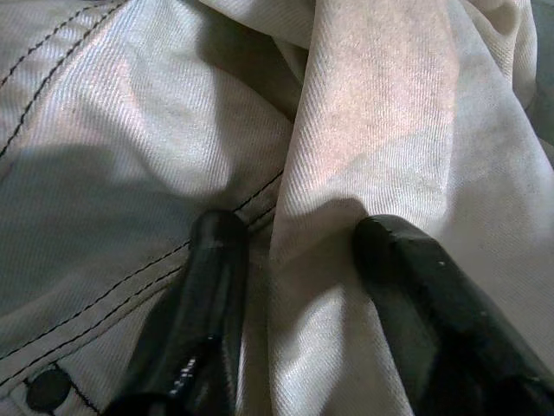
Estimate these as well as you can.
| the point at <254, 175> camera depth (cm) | 9.8 |
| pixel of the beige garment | <363, 112> |
